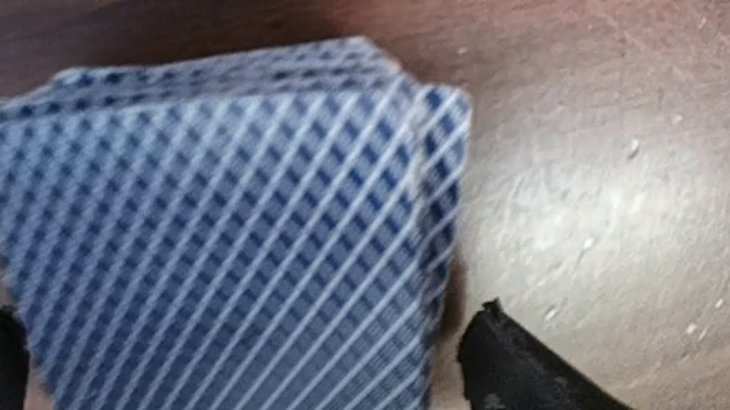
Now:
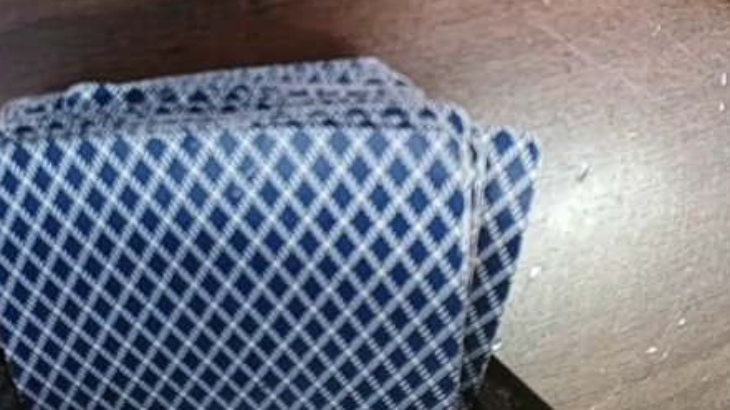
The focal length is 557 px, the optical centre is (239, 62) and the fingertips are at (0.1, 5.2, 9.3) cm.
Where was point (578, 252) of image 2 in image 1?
[628, 226]
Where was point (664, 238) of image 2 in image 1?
[706, 219]
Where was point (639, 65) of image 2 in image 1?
[686, 54]
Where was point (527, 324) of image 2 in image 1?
[579, 294]
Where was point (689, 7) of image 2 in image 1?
out of view
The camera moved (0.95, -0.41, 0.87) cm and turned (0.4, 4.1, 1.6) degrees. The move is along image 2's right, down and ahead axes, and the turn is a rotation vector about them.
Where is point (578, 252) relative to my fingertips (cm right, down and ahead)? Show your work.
Same point in image 1: (628, 226)
Lens distortion: large, but it has little effect on this depth
Without the rotation = (628, 226) rotated by (-0.4, -4.1, -1.6) degrees = (576, 213)
Disparity in y = 213 - 252 = -39 px
Pixels from centre = 213 - 62 = 151 px
Depth = (focal length * move down - pixels from centre * move ahead) / disparity = (557 * (-0.41) - 151 * 0.87) / (-39) = (-228.37 - 131.37) / (-39) = -359.74 / (-39) = 9.2 cm
Right of the camera ~ 6.7 cm
Down from the camera ~ 3.8 cm
From the fingertips = (right, down, depth) - fingertips = (6.7, 3.8, 9.2) - (0.1, 5.2, 9.3) = (6.6, -1.4, -0.1) cm
Between the fingers? no
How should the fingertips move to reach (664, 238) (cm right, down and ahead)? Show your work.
Same point in image 1: (706, 219)
Lens distortion: too large to triangulate
Estimated depth ~ 9.1 cm
Right of the camera ~ 9.1 cm
Down from the camera ~ 3.8 cm
From the fingertips = (right, down, depth) - fingertips = (9.1, 3.8, 9.1) - (0.1, 5.2, 9.3) = (9.0, -1.4, -0.2) cm
Between the fingers? no
